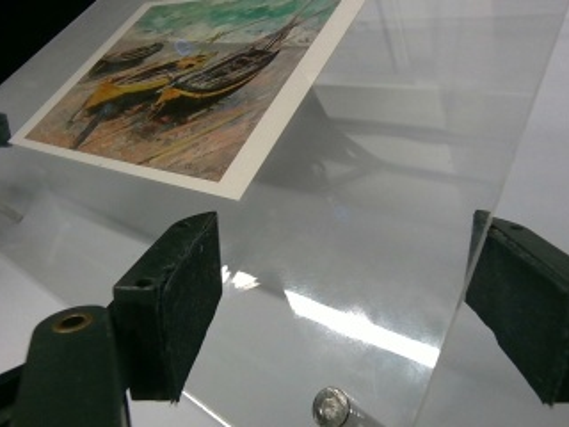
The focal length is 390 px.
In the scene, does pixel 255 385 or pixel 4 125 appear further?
pixel 4 125

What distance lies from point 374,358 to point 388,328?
0.013 metres

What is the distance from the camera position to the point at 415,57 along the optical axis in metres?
0.225

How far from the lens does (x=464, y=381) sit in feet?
0.411

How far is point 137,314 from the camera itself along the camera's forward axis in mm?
68

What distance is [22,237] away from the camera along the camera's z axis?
292 millimetres

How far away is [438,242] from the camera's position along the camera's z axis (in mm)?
157

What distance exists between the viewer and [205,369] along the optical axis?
170mm

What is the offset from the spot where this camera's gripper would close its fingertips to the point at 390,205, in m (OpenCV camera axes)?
(0.032, -0.012, 0.065)

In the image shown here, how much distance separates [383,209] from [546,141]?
0.076 meters

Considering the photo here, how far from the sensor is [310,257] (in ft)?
0.588

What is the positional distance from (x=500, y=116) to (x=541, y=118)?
0.68 inches

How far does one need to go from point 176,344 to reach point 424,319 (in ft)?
0.334

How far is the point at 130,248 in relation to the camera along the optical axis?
238 millimetres

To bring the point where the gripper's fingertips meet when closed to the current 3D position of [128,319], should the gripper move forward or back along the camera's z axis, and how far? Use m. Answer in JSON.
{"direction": "back", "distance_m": 0.043}

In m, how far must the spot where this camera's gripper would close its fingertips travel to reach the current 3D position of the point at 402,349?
0.058

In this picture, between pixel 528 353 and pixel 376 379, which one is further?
pixel 376 379

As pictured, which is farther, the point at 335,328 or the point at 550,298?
the point at 335,328

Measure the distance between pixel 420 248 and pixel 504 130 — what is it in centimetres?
7.1

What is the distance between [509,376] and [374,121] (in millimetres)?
139

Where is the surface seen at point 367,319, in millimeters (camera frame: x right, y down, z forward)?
(33, 42, 152)

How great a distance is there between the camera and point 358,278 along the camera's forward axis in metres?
0.163

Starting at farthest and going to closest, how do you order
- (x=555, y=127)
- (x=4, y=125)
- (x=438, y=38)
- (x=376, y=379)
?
(x=4, y=125) → (x=438, y=38) → (x=555, y=127) → (x=376, y=379)

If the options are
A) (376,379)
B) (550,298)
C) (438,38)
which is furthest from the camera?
(438,38)

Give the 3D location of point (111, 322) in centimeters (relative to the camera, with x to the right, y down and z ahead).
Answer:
(-2.9, 1.8, 6.6)

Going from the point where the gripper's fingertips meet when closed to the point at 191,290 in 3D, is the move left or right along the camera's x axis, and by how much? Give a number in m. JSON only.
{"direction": "left", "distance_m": 0.036}

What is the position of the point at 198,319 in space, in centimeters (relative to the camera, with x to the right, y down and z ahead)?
(-1.8, 2.3, 8.5)
